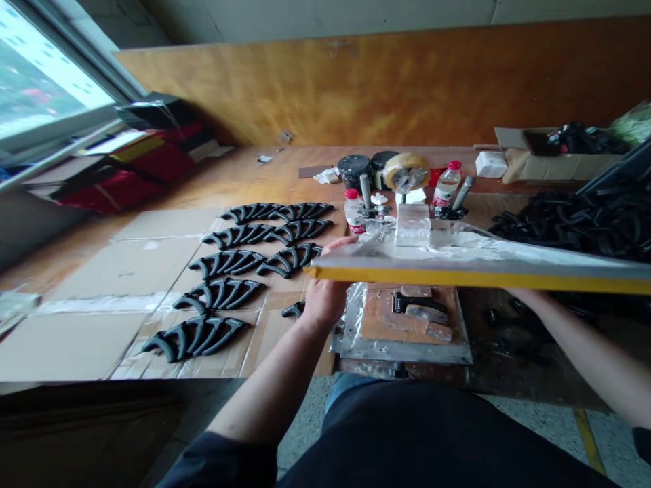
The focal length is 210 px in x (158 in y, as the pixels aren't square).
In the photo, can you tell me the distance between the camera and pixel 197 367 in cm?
53.9

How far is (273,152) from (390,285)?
1244 mm

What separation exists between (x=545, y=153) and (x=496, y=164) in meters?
0.174

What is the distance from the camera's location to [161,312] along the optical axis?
673 millimetres

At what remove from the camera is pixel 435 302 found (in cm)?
40.8

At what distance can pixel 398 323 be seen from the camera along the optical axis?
16.22 inches

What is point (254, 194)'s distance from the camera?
1031 mm

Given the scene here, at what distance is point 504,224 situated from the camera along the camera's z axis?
562 millimetres

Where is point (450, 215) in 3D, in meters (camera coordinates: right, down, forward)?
(0.278, -0.086, 0.426)

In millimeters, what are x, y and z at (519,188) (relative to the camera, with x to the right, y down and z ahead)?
(770, -300, 704)

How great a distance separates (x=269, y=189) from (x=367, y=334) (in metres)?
0.911

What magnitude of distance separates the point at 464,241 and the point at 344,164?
59.2cm

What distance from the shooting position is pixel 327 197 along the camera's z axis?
2.936 feet

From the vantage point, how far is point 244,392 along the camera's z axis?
250 mm

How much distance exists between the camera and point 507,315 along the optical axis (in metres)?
0.418

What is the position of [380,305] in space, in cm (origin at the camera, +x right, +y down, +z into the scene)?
(12.0, 17.7, 44.5)

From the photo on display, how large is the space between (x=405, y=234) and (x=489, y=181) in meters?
0.816
